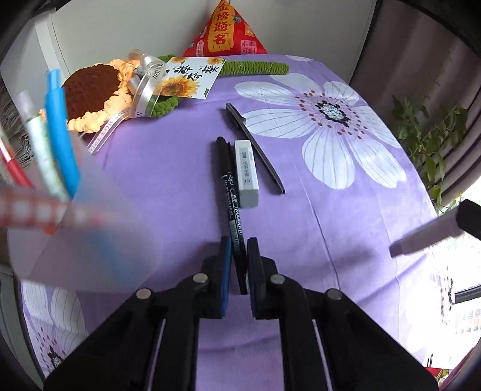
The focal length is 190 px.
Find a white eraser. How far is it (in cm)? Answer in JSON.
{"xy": [246, 174], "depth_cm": 14.9}
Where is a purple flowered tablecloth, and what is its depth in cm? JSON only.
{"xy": [331, 229], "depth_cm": 14.0}
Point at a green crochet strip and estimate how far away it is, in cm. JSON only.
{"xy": [255, 68], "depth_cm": 23.8}
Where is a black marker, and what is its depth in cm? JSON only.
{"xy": [230, 192], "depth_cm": 14.3}
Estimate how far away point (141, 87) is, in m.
0.158
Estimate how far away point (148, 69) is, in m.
0.155
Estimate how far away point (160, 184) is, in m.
0.153
